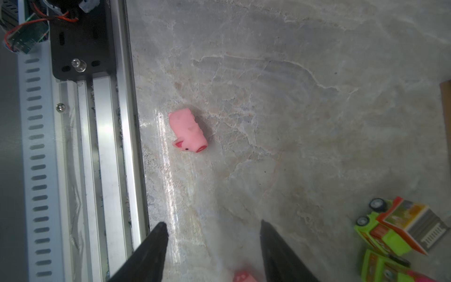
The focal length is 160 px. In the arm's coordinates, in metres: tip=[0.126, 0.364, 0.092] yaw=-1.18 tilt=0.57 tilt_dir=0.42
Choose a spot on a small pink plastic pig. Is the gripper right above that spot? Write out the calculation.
Small pink plastic pig: at (191, 141)
Spot straight below the gripper: (213, 197)
Error right in the picture ≈ -0.020 m
Error up in the picture ≈ 0.056 m
Picture right, in the arm's axes = (cos(yaw), sin(yaw)) = (cos(-1.18), sin(-1.18)) = (0.381, -0.925)
Picture up, in the arm's axes = (-sin(yaw), cos(yaw)) = (0.925, 0.381)
Move = error right × picture right + error up × picture up = -0.020 × (0.381, -0.925) + 0.056 × (0.925, 0.381) = (0.044, 0.040) m
Goal = tip + move = (0.126, 0.364) + (0.044, 0.040) = (0.170, 0.404) m
Distance to move = √(0.044² + 0.040²) = 0.059 m
Lined up (within 0.02 m)? 0.059 ≥ 0.02, so no
